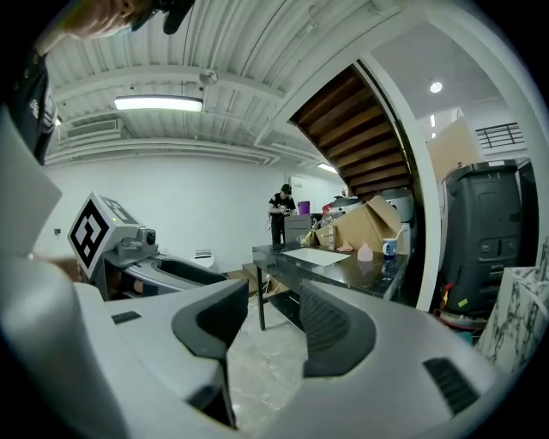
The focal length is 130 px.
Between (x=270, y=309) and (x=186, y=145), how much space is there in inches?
123.03

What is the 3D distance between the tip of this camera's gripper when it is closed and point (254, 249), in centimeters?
106.7

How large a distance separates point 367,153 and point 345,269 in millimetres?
2304

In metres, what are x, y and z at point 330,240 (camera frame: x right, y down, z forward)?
(0.428, 0.177, 0.944)

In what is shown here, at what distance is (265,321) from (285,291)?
43.3cm

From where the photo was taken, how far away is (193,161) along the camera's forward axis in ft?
8.047

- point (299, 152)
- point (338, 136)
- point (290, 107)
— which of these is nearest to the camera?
point (290, 107)

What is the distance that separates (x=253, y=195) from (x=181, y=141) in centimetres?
192.0

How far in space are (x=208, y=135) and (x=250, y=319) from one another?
129.60 inches

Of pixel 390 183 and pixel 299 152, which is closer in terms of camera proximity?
pixel 390 183

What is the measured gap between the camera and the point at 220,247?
102.47 inches

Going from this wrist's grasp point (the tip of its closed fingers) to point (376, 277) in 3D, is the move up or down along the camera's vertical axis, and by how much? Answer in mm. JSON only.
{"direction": "down", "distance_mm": 167}

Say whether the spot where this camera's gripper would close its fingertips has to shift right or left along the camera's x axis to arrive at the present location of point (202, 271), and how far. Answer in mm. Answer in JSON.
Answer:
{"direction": "left", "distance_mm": 104}

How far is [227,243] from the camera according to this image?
2683 millimetres

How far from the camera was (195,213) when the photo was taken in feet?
7.922

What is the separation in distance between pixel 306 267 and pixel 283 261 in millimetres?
172

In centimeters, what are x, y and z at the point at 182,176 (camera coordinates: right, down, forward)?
(-194.9, -87.1, 232.8)

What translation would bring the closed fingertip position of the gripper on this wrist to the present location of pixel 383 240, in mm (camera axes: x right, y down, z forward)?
(589, 70, 464)

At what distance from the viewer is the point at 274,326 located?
3.704 ft

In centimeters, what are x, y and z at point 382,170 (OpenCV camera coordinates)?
(210.2, -93.0, 203.7)

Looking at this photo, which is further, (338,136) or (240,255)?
(240,255)

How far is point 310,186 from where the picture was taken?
4.067 metres

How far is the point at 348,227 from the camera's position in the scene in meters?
0.848

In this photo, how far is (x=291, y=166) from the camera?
3736 millimetres

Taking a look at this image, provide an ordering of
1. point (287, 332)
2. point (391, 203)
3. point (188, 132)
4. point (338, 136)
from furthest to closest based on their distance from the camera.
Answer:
1. point (188, 132)
2. point (338, 136)
3. point (391, 203)
4. point (287, 332)

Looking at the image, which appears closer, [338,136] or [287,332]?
[287,332]

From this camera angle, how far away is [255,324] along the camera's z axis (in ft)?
3.802
